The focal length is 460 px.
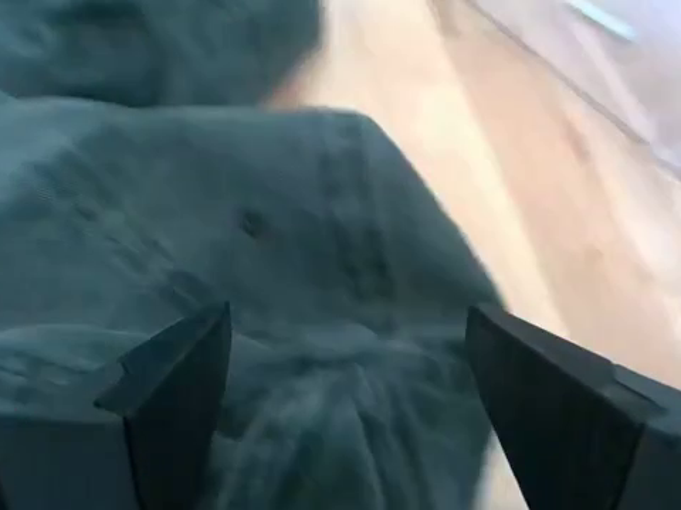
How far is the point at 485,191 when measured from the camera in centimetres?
25.3

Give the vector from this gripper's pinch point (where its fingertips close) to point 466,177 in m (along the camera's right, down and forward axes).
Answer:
(0.064, -0.060, 0.147)

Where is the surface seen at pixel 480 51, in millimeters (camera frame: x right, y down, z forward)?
(86, -126, 292)

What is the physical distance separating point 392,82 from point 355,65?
25 millimetres

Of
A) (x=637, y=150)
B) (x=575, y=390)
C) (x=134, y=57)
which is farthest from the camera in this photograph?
(x=637, y=150)

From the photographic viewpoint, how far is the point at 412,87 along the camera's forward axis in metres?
0.279

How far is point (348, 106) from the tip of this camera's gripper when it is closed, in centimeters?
19.2

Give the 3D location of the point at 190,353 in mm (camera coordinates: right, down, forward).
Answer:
(-25, 17, 77)

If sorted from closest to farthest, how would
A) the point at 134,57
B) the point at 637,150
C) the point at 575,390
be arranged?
1. the point at 575,390
2. the point at 134,57
3. the point at 637,150

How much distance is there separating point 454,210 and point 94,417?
217mm

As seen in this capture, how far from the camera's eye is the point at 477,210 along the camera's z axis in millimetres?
249

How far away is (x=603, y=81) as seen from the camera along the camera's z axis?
11.21 inches

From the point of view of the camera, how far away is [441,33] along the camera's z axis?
29.6cm

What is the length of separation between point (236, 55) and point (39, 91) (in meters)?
0.100

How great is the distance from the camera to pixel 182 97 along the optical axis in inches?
9.35

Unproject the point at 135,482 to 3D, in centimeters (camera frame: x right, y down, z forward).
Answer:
(-2.7, 3.0, 5.9)

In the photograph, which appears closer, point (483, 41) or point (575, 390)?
point (575, 390)

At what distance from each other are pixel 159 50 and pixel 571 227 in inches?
9.10

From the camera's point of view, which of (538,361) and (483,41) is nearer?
(538,361)

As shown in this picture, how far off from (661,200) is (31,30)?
13.13 inches

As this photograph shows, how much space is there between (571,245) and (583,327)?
1.68 inches

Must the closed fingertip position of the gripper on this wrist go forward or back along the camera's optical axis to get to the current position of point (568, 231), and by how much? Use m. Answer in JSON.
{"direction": "forward", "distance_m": 0.137}

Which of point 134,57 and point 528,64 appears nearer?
point 134,57

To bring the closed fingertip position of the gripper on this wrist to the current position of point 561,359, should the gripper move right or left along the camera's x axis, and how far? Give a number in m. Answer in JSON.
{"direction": "right", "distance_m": 0.033}

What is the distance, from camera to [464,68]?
285 millimetres

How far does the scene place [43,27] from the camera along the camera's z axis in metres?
0.217

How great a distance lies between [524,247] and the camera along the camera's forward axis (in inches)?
9.53
